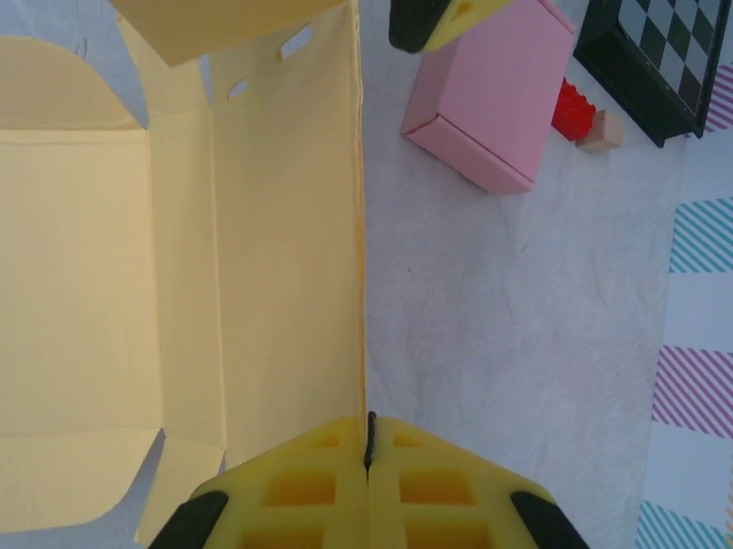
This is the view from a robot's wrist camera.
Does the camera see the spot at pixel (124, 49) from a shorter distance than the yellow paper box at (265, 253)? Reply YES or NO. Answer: NO
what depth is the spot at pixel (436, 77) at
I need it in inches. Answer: 12.7
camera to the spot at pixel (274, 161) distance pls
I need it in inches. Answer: 5.5
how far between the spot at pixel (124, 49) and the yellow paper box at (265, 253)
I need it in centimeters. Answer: 18.3
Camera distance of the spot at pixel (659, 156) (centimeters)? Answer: 52.8
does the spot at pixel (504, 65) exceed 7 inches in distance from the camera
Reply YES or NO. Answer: YES
